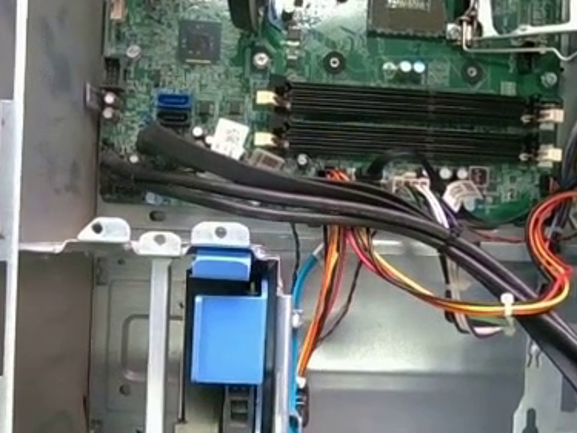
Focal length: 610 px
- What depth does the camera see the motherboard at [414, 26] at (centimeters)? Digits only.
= 32.8
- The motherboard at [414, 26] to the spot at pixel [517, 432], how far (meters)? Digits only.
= 0.214
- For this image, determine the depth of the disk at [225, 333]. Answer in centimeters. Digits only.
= 18.1
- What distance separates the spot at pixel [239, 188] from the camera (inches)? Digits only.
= 10.0
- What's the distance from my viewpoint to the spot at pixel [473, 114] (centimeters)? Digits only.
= 32.3
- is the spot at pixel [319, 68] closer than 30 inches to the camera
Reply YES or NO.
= YES
